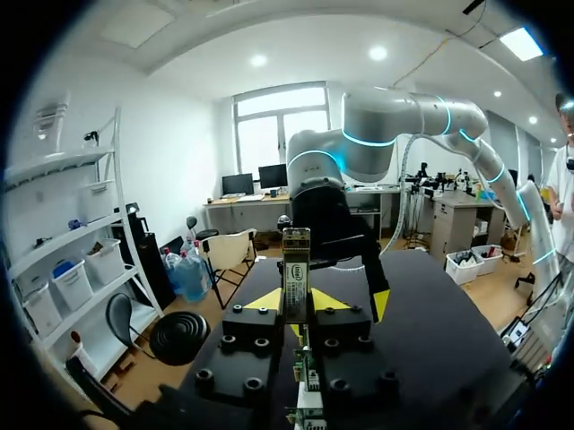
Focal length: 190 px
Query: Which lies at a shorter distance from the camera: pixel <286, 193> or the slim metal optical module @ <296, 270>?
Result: The slim metal optical module @ <296, 270>.
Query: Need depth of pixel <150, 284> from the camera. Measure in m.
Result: 1.253 metres.
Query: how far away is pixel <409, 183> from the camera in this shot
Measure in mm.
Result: 2291 millimetres.
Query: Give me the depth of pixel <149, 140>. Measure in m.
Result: 1.577 metres.
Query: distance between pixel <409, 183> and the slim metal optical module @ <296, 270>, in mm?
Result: 2758 millimetres.
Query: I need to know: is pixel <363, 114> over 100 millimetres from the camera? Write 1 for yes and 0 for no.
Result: 1
